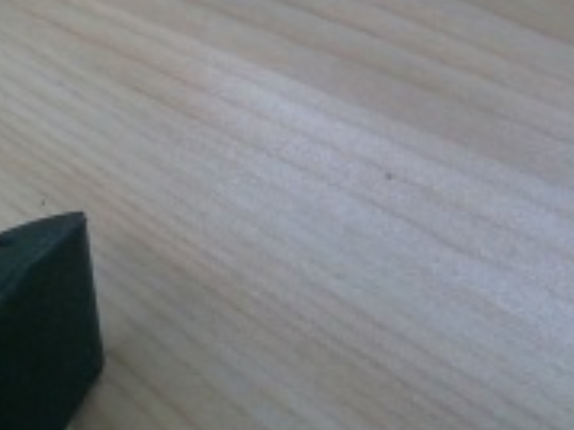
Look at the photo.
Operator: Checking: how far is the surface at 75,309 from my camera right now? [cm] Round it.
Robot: 6 centimeters
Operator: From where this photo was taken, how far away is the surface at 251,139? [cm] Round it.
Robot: 9 centimeters
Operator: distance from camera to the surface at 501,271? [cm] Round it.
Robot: 8 centimeters
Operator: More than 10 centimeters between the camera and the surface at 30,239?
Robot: no
